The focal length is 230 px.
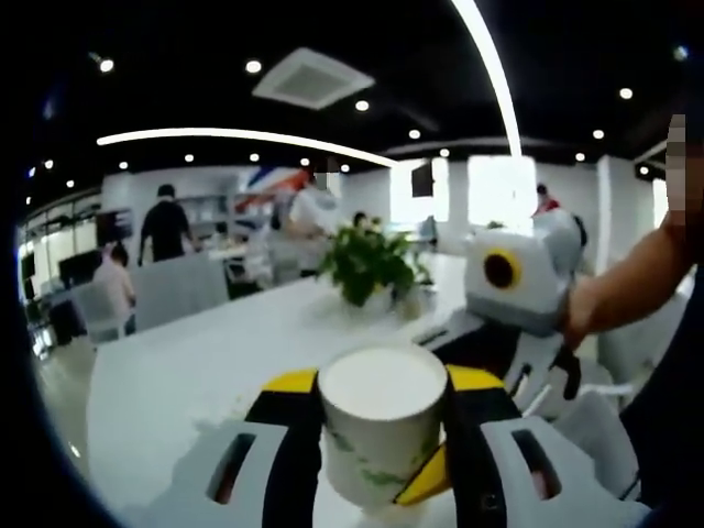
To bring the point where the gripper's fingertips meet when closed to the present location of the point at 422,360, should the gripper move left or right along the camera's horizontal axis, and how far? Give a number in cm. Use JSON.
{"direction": "right", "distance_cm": 2.4}

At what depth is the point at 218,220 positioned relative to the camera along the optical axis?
161.31 inches

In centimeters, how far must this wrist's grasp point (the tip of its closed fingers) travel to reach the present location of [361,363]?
3.1

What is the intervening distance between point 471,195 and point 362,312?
5.311 m

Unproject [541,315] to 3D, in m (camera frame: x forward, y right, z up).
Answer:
(0.116, 0.102, -0.028)

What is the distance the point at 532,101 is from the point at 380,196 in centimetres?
490.6

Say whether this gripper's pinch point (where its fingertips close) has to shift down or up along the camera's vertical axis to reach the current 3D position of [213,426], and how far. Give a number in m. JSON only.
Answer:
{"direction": "down", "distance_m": 0.204}

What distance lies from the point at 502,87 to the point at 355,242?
2.407m

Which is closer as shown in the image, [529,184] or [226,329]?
[226,329]

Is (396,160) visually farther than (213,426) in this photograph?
Yes

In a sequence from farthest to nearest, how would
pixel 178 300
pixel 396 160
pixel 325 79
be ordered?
pixel 396 160 > pixel 325 79 > pixel 178 300

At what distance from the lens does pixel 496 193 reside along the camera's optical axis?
15.731ft

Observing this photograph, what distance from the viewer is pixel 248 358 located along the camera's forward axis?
55.6cm

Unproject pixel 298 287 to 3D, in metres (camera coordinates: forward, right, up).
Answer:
(1.186, -0.403, -0.092)

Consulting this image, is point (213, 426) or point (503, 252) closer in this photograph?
point (503, 252)

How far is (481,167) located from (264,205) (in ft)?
17.317

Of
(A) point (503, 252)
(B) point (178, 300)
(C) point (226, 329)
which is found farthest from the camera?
(B) point (178, 300)

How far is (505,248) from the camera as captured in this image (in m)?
0.129

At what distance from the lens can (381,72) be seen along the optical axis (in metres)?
2.084

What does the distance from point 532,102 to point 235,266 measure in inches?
185.04

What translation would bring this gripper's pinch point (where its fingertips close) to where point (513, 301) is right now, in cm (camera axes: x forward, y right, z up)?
(0.7, 9.1, 3.0)

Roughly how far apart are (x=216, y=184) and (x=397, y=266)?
511.9 centimetres

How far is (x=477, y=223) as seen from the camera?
5.233 metres

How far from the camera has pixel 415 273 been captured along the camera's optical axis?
79.9cm

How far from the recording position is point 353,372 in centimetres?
9.1

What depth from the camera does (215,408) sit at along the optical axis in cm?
35.0

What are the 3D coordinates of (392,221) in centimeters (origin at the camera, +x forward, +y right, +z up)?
(660.1, 47.5, 137.8)
